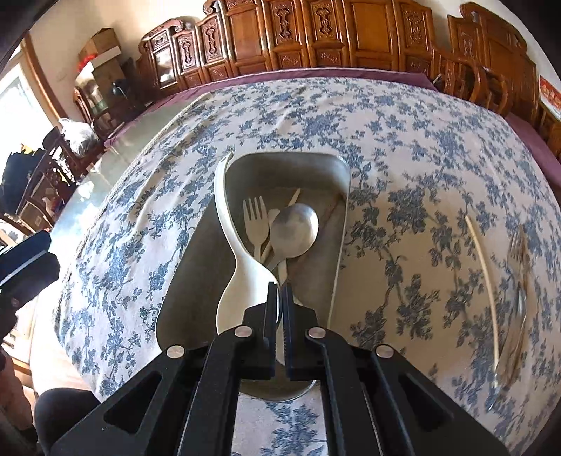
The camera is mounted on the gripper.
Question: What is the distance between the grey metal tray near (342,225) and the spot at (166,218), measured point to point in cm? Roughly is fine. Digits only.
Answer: 24

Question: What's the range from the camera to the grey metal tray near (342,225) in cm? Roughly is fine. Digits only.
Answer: 21

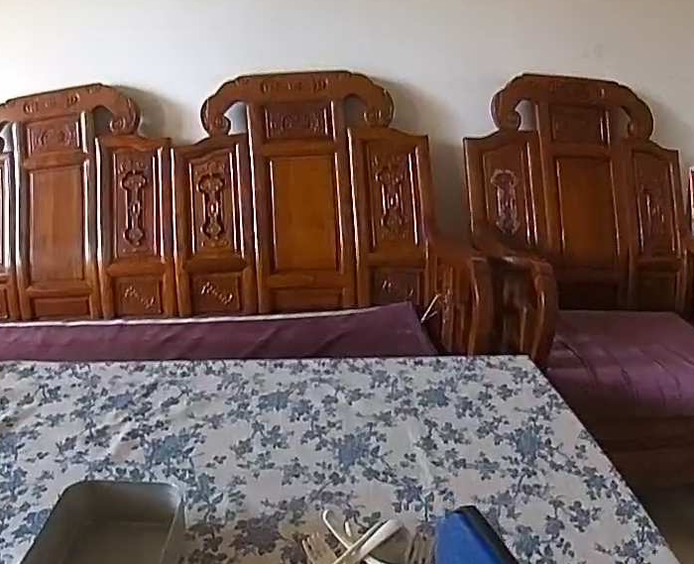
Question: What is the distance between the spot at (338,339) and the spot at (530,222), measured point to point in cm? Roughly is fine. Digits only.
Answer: 67

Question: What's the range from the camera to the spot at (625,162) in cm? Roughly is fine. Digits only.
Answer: 167

